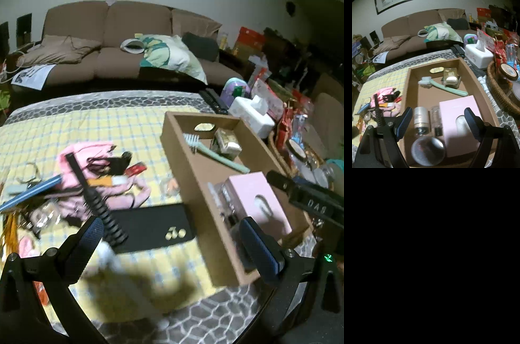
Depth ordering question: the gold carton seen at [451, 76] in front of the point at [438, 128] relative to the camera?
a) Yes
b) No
b
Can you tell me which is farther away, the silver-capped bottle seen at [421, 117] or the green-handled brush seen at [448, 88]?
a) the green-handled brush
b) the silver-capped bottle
a
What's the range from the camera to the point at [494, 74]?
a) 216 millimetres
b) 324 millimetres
b
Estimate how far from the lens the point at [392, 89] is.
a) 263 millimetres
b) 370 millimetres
b
